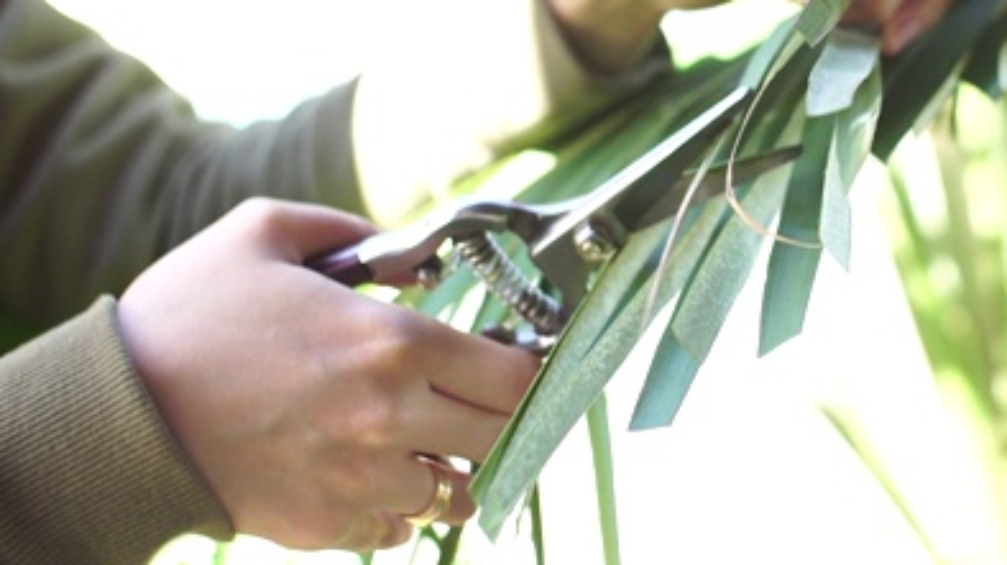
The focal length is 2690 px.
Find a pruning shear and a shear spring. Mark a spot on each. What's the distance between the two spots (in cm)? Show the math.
Pruning shear: at (553, 231), depth ≈ 62.2 cm
Shear spring: at (509, 282), depth ≈ 61.4 cm
Difference across the image ≈ 1.5 cm
Depth difference = 62.2 - 61.4 = 0.8 cm
Total distance = √(difference across the image² + depth difference²) = √(1.5² + 0.8²) = 1.7 cm
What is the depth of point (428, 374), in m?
0.622
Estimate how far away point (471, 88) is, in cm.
81.0
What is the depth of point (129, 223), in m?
0.839
